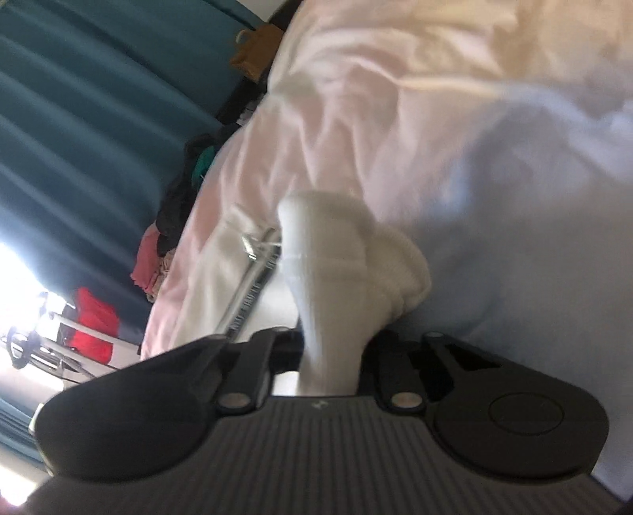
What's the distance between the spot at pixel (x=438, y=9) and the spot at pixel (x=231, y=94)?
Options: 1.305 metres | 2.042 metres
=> 1.305 metres
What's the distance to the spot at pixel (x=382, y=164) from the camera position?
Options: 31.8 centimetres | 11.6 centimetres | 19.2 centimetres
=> 19.2 centimetres
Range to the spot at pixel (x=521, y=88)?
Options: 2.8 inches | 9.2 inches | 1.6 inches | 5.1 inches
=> 5.1 inches
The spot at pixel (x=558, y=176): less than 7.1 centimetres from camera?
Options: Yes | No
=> No
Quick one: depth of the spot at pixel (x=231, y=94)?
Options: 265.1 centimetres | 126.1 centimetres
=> 126.1 centimetres
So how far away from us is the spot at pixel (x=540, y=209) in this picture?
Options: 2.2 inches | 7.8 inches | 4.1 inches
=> 4.1 inches
